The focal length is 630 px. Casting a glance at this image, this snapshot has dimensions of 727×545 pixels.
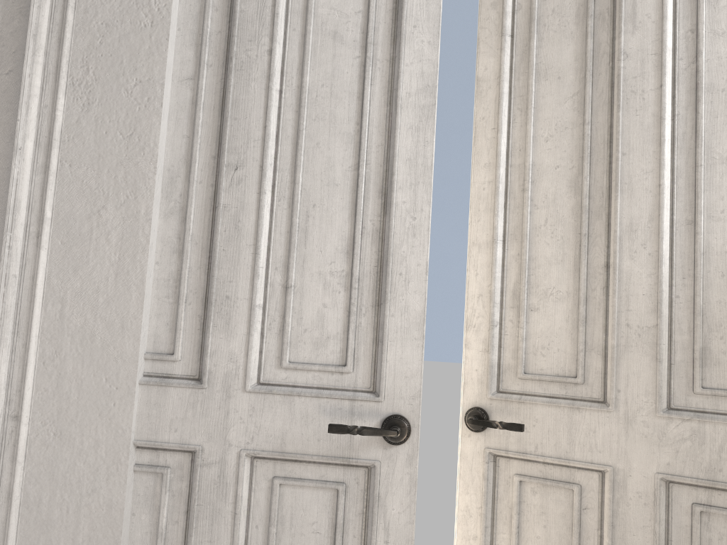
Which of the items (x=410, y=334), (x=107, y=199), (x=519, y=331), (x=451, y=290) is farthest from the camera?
(x=451, y=290)

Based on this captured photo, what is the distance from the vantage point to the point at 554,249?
1.97 meters

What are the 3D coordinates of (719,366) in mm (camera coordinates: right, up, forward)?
(969, -241, 1713)

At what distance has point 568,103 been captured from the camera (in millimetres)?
2004

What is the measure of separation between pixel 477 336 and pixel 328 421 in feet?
2.01

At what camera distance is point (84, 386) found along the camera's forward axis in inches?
69.3

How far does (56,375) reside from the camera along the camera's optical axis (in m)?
1.77

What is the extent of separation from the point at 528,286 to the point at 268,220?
2.77 ft

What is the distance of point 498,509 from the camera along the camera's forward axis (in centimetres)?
196

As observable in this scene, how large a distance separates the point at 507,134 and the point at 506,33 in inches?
13.6

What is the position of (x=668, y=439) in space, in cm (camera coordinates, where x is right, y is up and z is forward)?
(84, -45, 174)

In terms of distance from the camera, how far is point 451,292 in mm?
42608

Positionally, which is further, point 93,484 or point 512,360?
point 512,360

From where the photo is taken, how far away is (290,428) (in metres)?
1.70

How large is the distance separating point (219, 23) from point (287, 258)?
0.74 metres

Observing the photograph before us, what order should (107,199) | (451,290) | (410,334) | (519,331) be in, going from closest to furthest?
(410,334) → (107,199) → (519,331) → (451,290)

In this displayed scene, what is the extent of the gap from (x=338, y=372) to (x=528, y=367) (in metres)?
0.64

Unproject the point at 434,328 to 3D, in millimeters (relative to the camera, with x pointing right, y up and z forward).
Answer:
(4807, -3423, 42845)

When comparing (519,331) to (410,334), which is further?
(519,331)

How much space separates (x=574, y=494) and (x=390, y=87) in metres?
1.30

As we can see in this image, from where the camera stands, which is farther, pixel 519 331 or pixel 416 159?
pixel 519 331

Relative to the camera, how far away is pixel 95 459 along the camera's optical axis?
1.74 meters

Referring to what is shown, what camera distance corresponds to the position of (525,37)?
6.89ft
